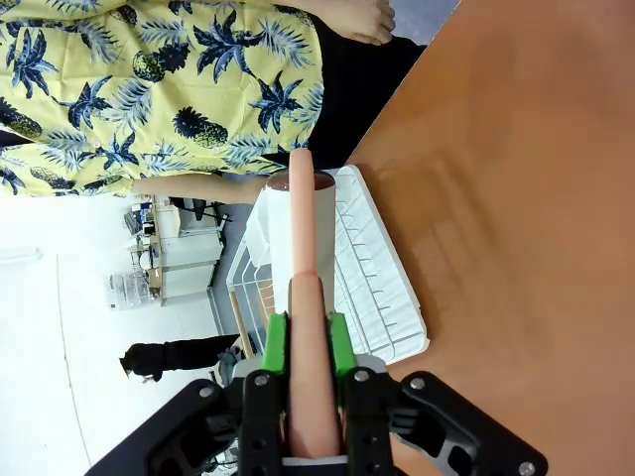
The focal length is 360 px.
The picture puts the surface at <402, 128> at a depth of 47.8 centimeters.
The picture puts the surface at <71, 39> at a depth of 36.5 centimeters.
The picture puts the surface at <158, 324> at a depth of 491.6 centimeters.
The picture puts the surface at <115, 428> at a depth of 394.0 centimeters.
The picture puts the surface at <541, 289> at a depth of 32.0 centimeters.
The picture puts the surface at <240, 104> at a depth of 54.4 centimeters.
